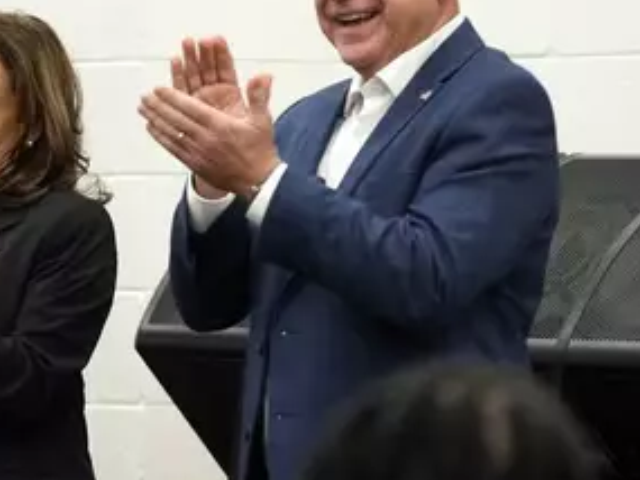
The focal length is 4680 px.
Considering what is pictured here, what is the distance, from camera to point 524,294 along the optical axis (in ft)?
17.4

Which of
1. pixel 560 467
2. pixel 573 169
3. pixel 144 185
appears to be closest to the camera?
pixel 560 467

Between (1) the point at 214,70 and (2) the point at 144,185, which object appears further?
(2) the point at 144,185

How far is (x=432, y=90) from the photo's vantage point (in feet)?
17.5

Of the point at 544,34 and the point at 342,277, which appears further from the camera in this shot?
the point at 544,34

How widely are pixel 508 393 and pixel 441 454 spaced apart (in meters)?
0.08

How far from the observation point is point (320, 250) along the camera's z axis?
5014mm

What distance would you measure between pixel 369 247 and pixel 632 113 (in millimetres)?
2527

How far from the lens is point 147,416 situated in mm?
7866

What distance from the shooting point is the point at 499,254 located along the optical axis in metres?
5.15

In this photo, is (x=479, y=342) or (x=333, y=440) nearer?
(x=333, y=440)

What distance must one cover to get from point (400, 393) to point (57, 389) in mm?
3141

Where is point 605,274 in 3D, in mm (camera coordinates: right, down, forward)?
(367, 45, 6042)

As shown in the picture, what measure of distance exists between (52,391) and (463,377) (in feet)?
10.2

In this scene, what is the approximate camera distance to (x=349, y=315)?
17.2 feet

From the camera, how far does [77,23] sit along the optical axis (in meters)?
7.95

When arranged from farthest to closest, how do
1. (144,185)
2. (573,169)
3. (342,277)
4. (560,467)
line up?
1. (144,185)
2. (573,169)
3. (342,277)
4. (560,467)

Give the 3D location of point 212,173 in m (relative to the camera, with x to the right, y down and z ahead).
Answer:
(-0.12, -0.07, 5.17)

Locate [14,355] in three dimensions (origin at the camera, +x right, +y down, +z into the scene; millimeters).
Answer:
(-375, 142, 5751)

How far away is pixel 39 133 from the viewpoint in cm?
610

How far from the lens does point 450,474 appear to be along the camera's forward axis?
2.67 metres

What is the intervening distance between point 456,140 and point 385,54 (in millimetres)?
209

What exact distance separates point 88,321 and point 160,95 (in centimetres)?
97
